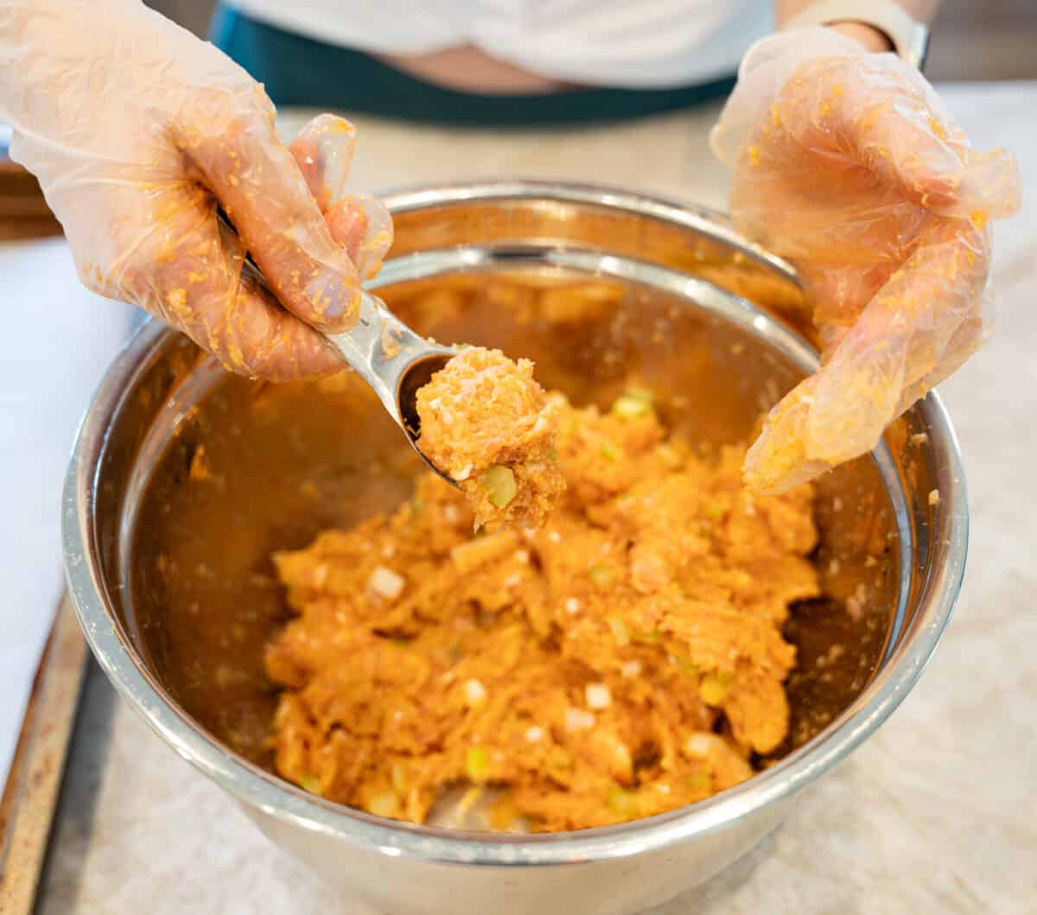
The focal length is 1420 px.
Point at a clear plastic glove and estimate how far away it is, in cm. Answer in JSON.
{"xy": [860, 233], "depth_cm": 47.6}
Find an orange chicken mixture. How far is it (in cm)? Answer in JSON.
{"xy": [549, 638], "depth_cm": 54.6}
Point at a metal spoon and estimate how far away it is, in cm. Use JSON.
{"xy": [383, 357], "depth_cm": 45.6}
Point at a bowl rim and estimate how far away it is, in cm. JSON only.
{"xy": [453, 839], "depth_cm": 37.9}
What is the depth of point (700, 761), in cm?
49.6
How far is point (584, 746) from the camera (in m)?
0.510
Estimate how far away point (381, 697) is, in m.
0.524
